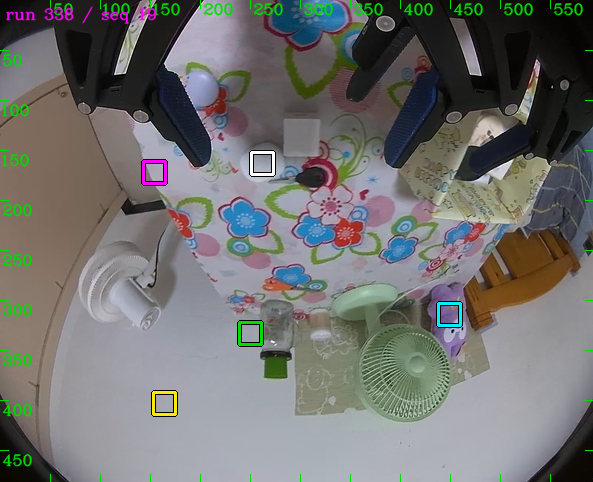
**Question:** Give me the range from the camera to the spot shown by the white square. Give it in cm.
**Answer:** ~25.9 cm

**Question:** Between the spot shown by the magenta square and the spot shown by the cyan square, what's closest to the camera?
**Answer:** the spot shown by the magenta square

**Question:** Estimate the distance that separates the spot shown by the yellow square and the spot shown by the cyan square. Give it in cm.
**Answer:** ~84.8 cm

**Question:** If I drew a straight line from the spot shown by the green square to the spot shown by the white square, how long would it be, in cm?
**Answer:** ~53.2 cm

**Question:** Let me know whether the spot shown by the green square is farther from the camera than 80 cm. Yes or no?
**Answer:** no

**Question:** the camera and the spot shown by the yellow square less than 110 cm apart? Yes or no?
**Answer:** yes

